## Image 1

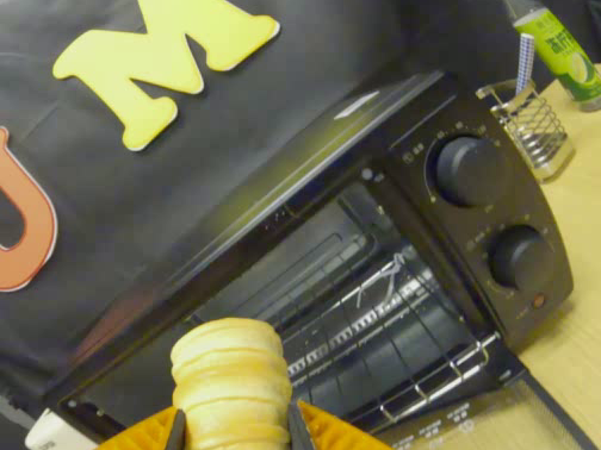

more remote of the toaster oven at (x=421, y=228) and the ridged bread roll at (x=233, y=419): toaster oven
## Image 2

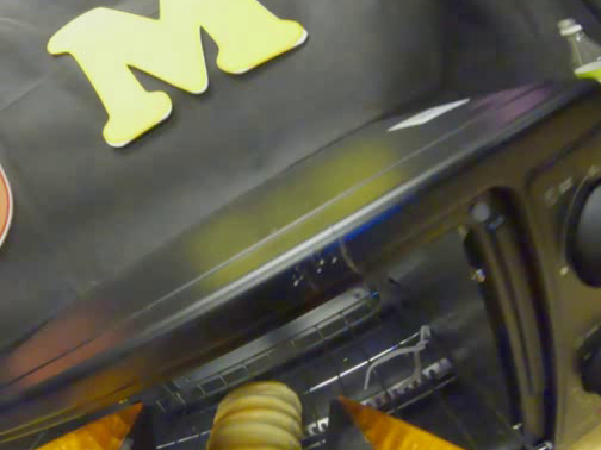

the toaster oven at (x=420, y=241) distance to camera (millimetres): 76
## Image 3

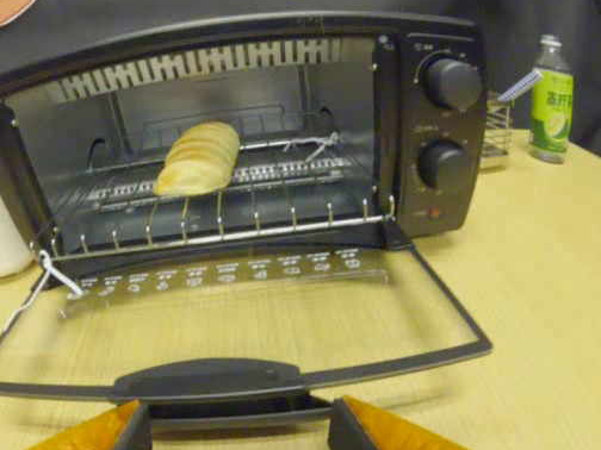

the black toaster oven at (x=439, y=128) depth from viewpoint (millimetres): 226
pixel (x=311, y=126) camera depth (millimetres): 416
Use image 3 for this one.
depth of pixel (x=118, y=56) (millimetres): 176
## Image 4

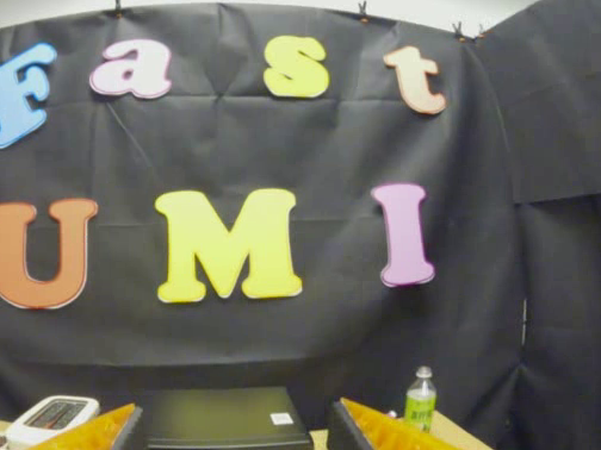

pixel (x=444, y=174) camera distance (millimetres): 1085
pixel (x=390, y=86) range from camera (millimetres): 1131
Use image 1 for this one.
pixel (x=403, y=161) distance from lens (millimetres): 161
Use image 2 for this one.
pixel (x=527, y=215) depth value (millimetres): 80
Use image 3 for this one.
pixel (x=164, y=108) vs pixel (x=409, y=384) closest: pixel (x=409, y=384)
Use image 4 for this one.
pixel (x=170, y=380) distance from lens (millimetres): 796
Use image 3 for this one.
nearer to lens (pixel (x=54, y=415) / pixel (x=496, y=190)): pixel (x=54, y=415)
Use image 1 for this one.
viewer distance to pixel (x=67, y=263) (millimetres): 606
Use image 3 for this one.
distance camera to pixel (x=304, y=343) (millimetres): 209
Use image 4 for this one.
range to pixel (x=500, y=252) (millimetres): 1086
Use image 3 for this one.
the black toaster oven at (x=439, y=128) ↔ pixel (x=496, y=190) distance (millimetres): 219
